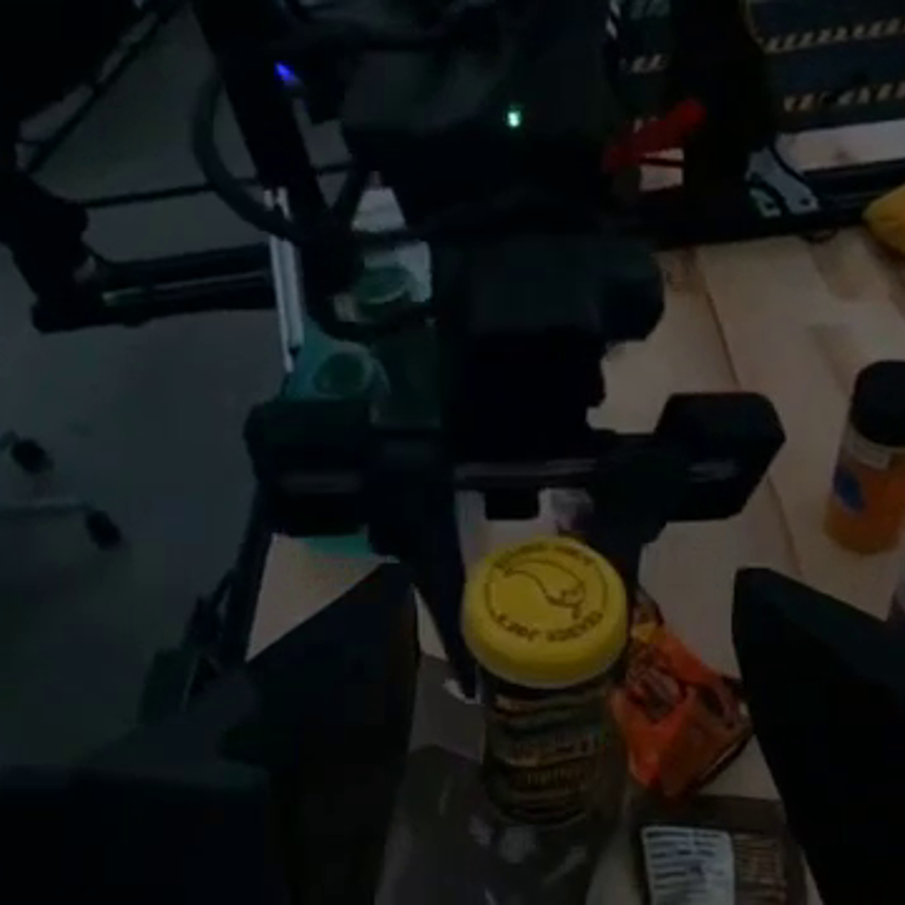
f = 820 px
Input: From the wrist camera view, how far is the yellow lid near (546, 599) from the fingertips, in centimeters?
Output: About 13.4cm straight-line.
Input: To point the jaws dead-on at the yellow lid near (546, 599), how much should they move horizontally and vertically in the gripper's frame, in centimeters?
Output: It's 0.1cm left and 6.7cm down in the gripper's frame.
